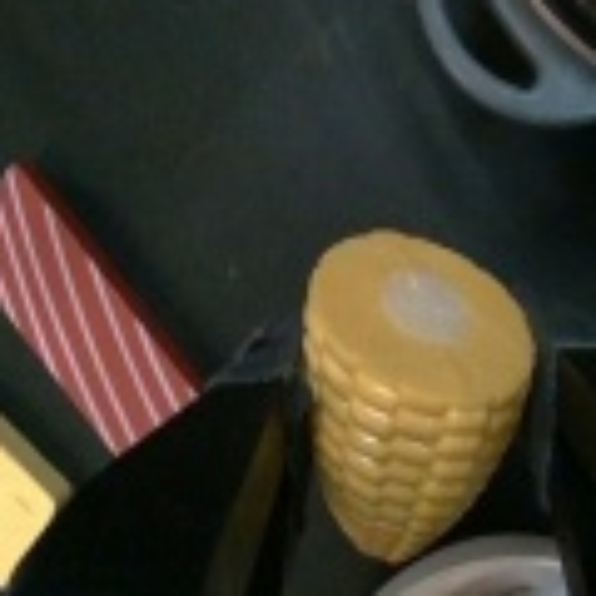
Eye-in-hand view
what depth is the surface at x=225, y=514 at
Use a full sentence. The estimated depth of the surface at x=225, y=514 from the camera is 85 mm.
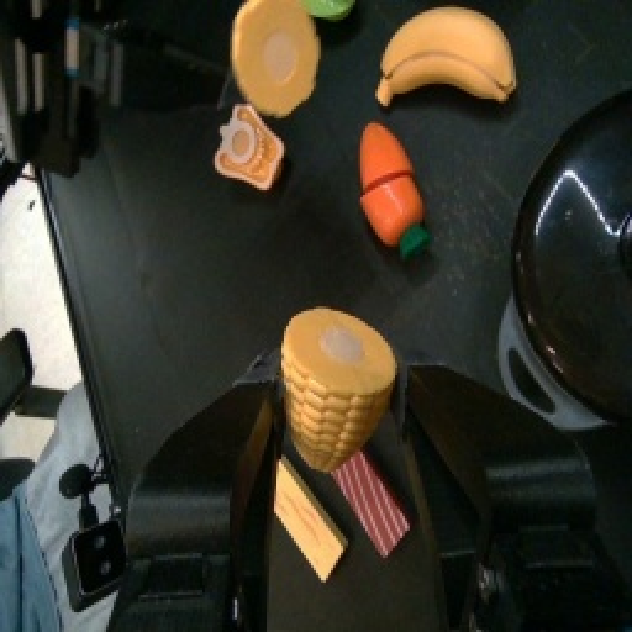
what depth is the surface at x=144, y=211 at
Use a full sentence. The estimated depth of the surface at x=144, y=211 from the camera is 425 mm.
